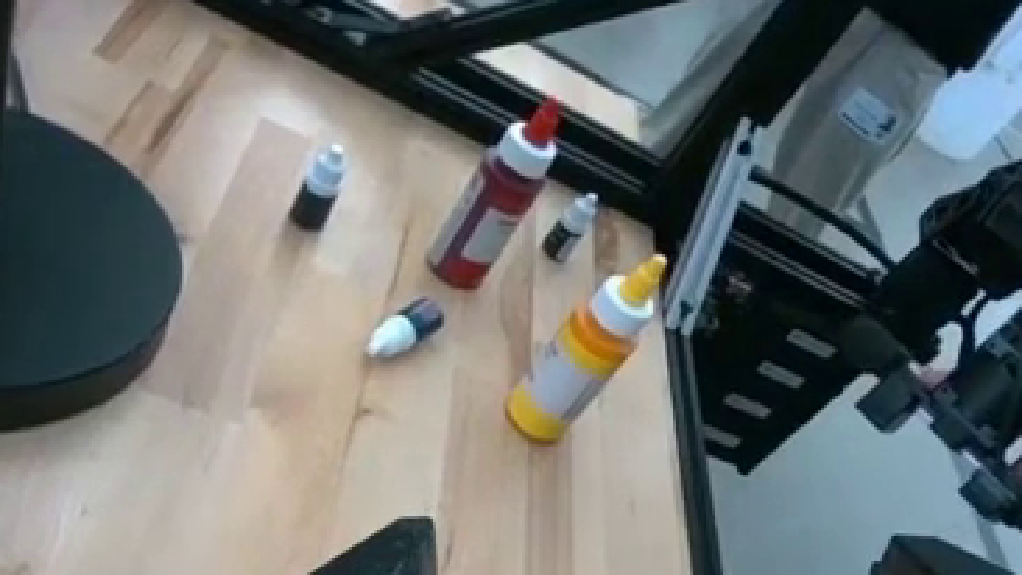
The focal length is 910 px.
Is it wrong to say the red bottle @ [504, 185] isn't to the left of the white cap @ [325, 177]? Return JSON. -> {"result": "no"}
If the yellow bottle @ [590, 344] and the white cap @ [325, 177] traded places in a tray, with the yellow bottle @ [590, 344] moving to where the white cap @ [325, 177] is, which way in the image would the yellow bottle @ [590, 344] move, right or left? Return JSON. -> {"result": "left"}
